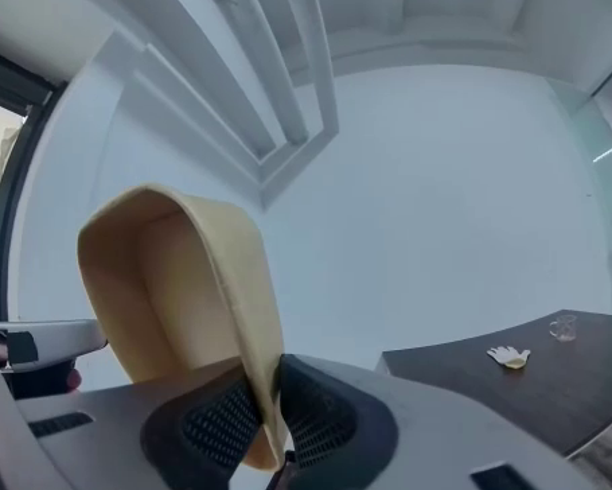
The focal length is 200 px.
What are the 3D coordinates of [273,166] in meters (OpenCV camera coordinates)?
(-0.204, -0.525, 1.291)

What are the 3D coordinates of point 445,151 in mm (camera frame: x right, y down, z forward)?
(866, -561, 1094)

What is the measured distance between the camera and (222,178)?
2.743ft

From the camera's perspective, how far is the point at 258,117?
1.026 m

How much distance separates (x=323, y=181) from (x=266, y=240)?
49.7 cm

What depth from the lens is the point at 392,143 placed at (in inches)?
45.84

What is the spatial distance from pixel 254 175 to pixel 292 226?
0.408m

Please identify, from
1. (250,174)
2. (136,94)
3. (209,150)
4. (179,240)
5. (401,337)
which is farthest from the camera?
(250,174)

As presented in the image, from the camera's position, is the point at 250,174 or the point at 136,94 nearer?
the point at 136,94

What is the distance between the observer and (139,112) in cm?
39.3

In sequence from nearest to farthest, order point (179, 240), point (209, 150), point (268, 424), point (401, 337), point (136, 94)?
1. point (268, 424)
2. point (179, 240)
3. point (136, 94)
4. point (209, 150)
5. point (401, 337)

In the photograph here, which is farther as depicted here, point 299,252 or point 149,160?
point 299,252

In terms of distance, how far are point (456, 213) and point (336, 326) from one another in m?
0.914

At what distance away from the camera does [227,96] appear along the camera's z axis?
819 millimetres

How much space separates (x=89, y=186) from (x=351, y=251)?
1103 millimetres

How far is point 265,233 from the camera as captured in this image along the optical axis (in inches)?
48.59

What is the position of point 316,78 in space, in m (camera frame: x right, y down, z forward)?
(0.078, -0.799, 0.837)

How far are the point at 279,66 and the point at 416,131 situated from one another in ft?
2.972

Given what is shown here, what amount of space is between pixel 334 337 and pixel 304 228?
0.637m

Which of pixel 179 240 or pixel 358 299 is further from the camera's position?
pixel 358 299

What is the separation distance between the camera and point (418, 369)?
93.6 cm

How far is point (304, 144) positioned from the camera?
127.0 centimetres

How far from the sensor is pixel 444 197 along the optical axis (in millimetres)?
1065
